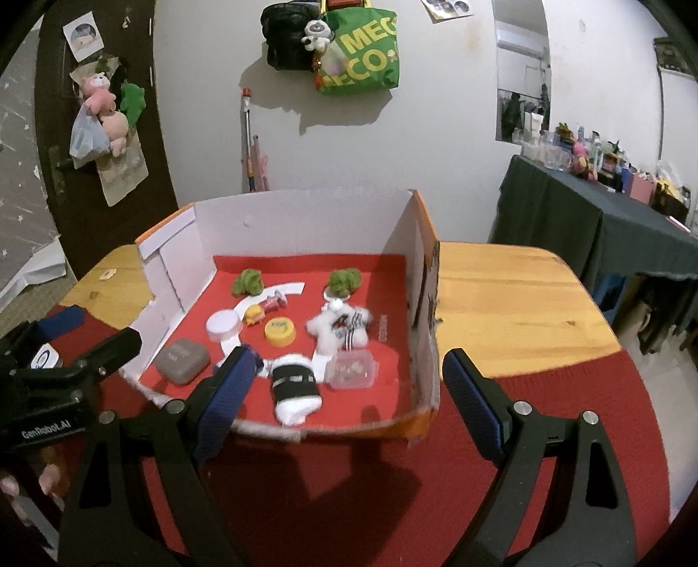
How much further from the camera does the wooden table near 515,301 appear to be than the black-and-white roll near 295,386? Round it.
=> approx. 10 cm
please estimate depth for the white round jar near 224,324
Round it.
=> approx. 25 cm
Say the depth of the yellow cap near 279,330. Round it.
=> approx. 24 cm
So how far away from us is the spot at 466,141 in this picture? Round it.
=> approx. 99 cm
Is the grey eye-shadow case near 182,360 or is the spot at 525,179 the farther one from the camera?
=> the spot at 525,179
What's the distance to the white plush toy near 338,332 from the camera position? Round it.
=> approx. 23 cm
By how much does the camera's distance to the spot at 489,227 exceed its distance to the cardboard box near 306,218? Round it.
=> approx. 92 cm
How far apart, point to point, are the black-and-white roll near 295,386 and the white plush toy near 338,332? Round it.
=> approx. 7 cm
